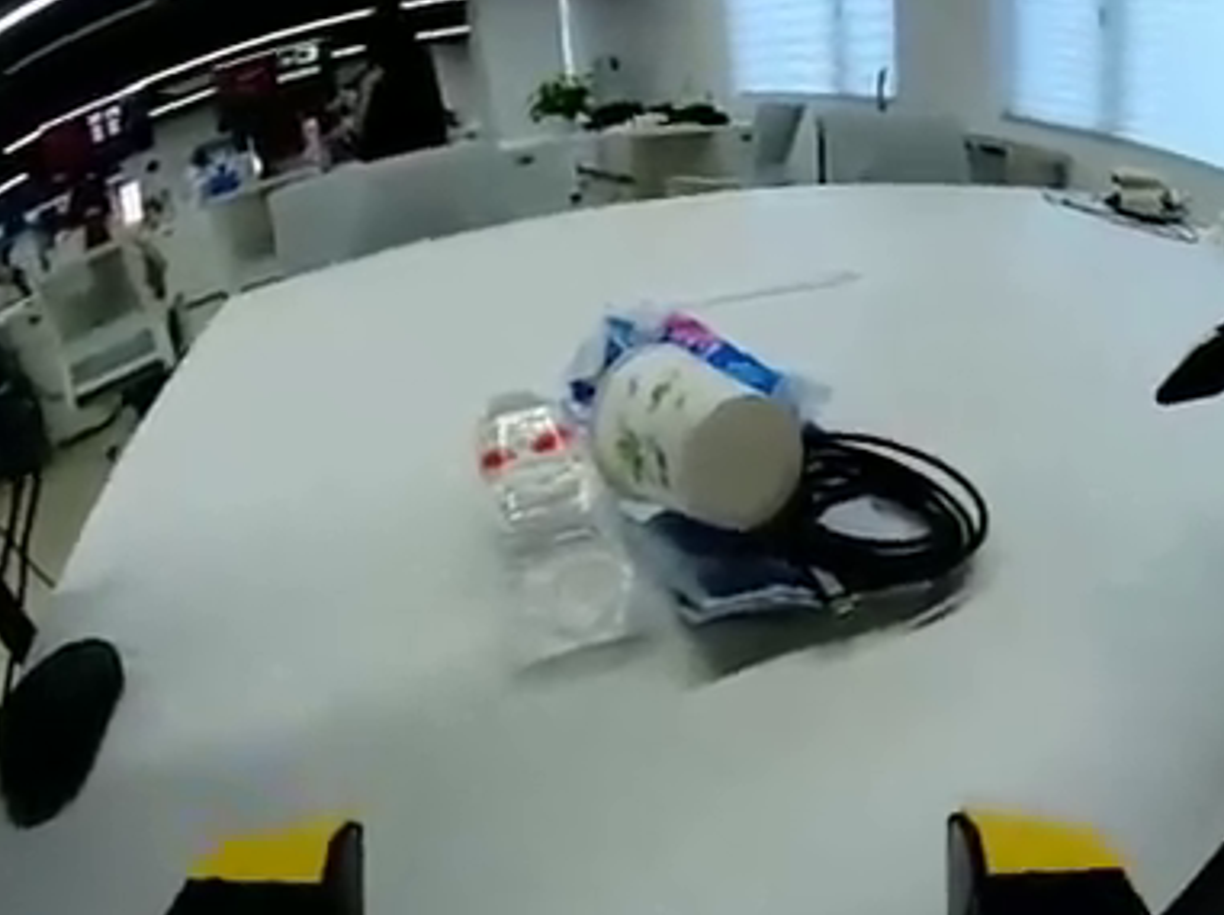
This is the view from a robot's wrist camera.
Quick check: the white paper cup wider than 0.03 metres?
Yes.

